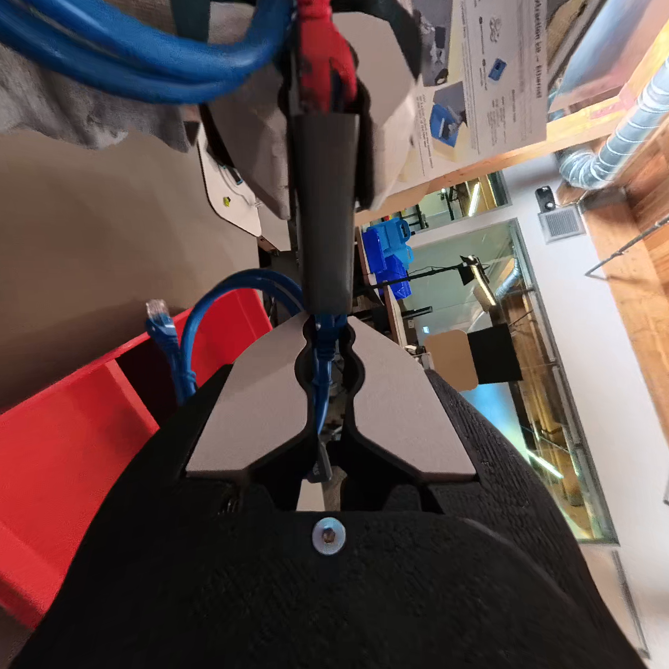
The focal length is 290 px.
The photo places the red plug at column 322, row 59 at a depth of 78 millimetres.
From the lens, the red bin at column 60, row 438 is about 235 millimetres away.
By my estimate, the point at column 613, row 120 is 2358 millimetres from the camera.
The depth of the point at column 353, row 232 is 95 millimetres.
